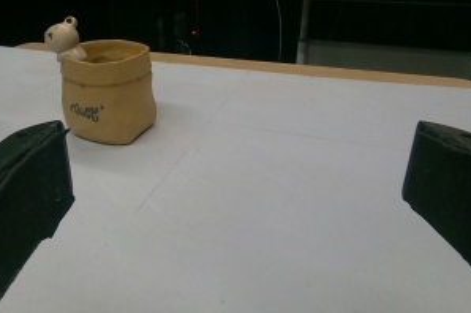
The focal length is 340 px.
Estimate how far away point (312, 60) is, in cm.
169.6
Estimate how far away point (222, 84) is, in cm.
42.5
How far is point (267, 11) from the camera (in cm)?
167.9
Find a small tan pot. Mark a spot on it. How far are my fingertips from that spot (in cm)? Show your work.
Where the fingertips would meet: pixel (235, 143), depth: about 11.2 cm
Small tan pot: pixel (109, 108), depth: about 28.6 cm
Forward = object depth - fingertip depth = 28.6 - 11.2 = 17.4 cm
Right of the fingertips: about -9.0 cm
Down from the fingertips: about -1.9 cm
Total distance = sqrt(forward^2 + right^2 + down^2) = sqrt(17.4^2 + (-9.0)^2 + (-1.9)^2) = 19.7 cm
